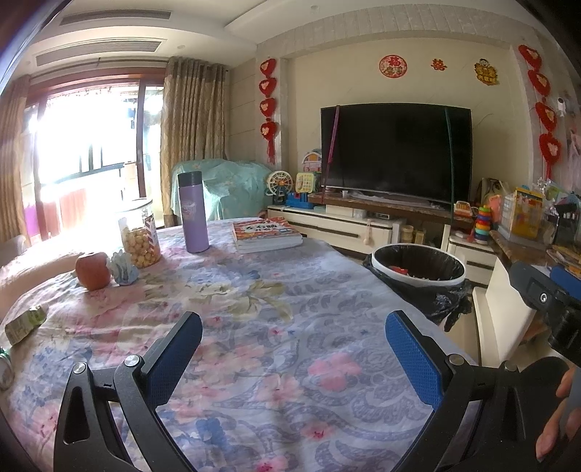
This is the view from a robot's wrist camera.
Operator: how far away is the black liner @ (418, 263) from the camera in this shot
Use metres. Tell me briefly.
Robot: The depth of the black liner @ (418, 263) is 0.46 m.
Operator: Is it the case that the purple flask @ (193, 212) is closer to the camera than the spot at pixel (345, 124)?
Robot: yes
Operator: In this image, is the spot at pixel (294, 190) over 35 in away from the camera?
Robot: yes
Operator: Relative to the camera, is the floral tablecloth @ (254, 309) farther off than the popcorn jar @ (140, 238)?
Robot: no
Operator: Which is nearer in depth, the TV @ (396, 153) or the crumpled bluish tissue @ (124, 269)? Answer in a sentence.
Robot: Between the TV @ (396, 153) and the crumpled bluish tissue @ (124, 269), the one that comes first in depth is the crumpled bluish tissue.
